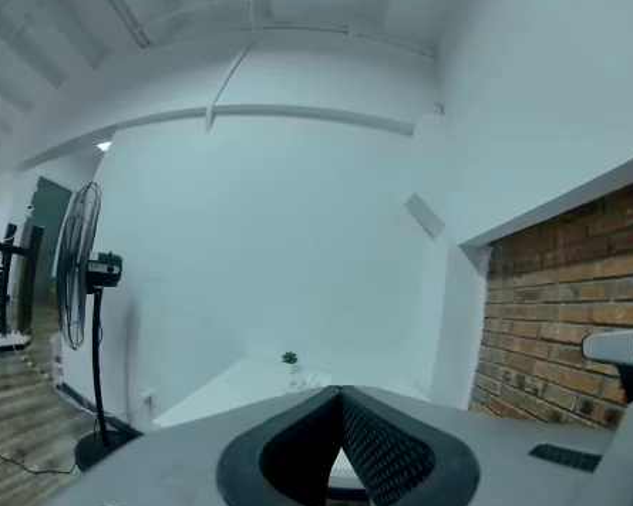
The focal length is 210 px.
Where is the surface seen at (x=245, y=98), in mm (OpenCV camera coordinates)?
(-434, -934, 1160)

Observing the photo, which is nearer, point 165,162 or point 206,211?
point 206,211

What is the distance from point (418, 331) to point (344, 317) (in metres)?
0.355

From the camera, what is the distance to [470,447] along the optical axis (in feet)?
0.121

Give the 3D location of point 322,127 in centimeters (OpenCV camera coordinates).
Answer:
(2.3, -71.6, 115.5)

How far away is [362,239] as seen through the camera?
998 millimetres

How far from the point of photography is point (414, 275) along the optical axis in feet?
3.109

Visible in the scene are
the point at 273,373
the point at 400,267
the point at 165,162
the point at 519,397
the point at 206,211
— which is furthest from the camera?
the point at 165,162

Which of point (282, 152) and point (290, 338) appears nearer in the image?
point (290, 338)

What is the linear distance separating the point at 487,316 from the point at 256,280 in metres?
1.026

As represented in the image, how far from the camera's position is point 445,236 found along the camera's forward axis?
2.778 feet

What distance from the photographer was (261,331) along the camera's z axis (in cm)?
92.8

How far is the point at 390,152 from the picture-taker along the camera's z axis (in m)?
1.100

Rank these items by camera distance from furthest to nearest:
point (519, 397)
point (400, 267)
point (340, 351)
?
point (400, 267), point (340, 351), point (519, 397)

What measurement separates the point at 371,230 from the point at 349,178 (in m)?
0.300

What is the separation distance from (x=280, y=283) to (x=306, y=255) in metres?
0.176

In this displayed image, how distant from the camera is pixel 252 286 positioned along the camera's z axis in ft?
3.206

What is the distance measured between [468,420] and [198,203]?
4.223 feet

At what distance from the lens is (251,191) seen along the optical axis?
3.560ft

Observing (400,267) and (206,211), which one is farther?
(206,211)

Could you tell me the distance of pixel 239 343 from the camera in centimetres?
92.0

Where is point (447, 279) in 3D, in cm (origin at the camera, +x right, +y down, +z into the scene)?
(53.7, 9.8, 78.5)

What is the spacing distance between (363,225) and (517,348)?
81.2cm
